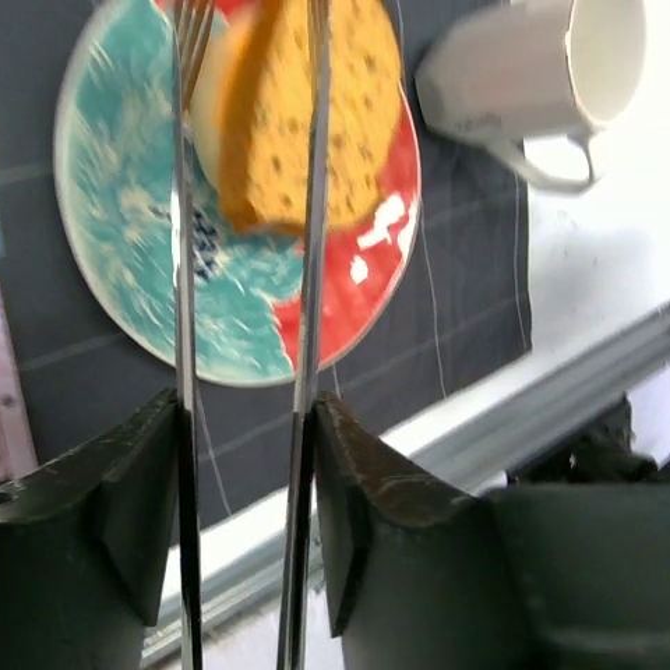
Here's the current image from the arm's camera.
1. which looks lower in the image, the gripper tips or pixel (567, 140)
In the image, the gripper tips appear lower than pixel (567, 140).
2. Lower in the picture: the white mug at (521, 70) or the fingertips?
The fingertips are lower in the picture.
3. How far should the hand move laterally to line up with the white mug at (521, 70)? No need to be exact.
It's 14 cm right.
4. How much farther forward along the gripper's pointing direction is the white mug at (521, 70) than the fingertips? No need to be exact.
About 21 cm along the axis.
